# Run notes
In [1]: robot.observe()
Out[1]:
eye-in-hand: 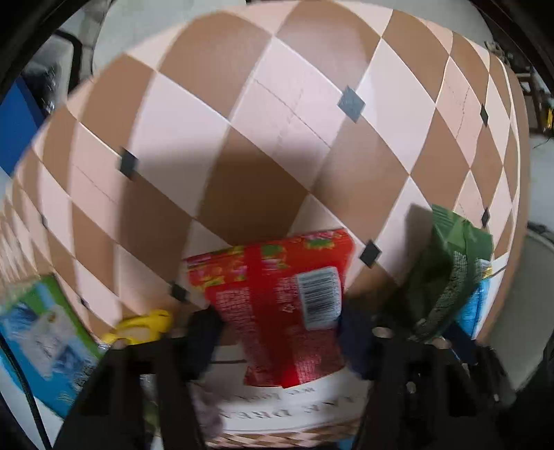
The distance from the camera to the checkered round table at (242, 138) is 93mm.
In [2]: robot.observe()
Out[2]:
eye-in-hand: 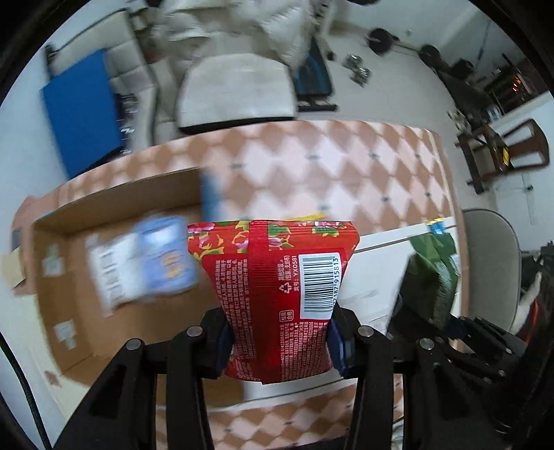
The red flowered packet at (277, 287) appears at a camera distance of 85mm.
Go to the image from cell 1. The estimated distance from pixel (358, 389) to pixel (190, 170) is 265mm.
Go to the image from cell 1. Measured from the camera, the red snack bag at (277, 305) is 96mm away.
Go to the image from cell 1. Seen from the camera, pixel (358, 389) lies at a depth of 183mm.
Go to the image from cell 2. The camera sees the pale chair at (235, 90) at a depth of 642mm.
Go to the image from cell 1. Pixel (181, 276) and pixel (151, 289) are 29mm apart.
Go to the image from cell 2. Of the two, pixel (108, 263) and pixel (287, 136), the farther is pixel (287, 136).
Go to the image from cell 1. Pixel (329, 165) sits 100mm from the camera.
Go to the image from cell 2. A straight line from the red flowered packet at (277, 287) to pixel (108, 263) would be 269mm long.
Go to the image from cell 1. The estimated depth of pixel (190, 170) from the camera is 97mm.
